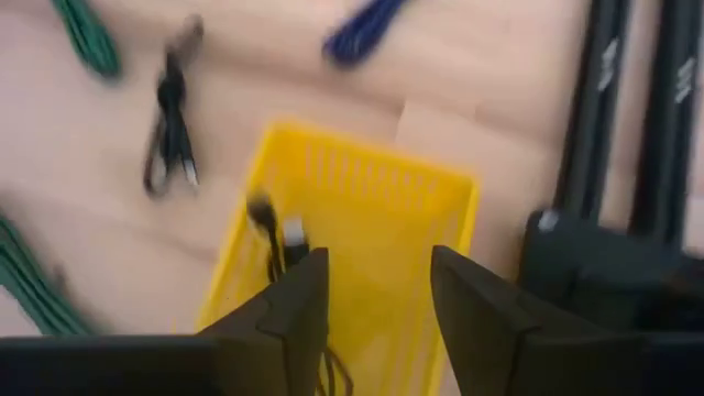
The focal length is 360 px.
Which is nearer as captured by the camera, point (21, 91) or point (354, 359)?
point (354, 359)

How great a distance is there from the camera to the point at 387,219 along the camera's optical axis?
0.762ft

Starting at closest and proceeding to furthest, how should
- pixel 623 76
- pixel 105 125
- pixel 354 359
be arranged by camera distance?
pixel 354 359
pixel 105 125
pixel 623 76

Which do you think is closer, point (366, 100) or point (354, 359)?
point (354, 359)

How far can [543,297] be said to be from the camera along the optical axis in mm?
206

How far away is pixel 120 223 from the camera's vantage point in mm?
224

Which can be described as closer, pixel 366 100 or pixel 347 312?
pixel 347 312

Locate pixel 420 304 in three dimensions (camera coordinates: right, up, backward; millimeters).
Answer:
(44, -64, -219)

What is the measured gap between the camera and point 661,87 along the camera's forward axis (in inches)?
10.07

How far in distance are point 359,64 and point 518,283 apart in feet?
0.592

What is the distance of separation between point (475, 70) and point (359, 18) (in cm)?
9.5

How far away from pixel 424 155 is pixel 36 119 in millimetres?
259

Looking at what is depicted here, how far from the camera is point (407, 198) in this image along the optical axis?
21.7cm

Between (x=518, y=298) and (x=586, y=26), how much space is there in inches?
11.86

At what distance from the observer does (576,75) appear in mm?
269

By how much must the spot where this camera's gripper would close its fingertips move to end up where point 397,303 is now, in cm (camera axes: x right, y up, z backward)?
(2.0, -4.5, -11.2)

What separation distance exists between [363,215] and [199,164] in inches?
4.44

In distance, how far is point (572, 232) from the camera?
21.3 centimetres

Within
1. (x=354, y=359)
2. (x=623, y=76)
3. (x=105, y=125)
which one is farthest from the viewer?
(x=623, y=76)

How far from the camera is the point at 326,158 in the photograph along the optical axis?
0.199m

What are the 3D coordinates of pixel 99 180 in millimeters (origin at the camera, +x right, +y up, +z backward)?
(-160, 12, -228)

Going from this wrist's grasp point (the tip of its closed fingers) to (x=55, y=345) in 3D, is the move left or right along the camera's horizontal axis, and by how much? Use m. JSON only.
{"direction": "left", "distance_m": 0.039}

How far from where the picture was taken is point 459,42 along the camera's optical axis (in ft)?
0.881

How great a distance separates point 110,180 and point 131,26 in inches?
4.46

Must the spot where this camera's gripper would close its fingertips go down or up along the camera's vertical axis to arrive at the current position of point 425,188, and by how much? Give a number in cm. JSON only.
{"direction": "up", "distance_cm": 2.5}

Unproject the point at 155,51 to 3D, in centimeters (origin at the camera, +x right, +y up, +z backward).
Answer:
(-13.6, 10.5, -25.0)

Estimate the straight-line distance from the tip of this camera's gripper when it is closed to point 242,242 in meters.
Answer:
0.094
